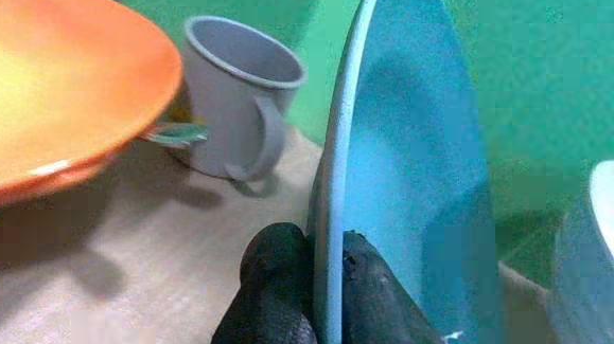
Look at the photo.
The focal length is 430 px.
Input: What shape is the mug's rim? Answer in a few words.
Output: Round, like a circle
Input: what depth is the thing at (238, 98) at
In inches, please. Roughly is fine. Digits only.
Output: 10
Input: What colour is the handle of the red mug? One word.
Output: Grey
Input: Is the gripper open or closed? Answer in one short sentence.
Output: The gripper is closed on the rim of a blue dish.
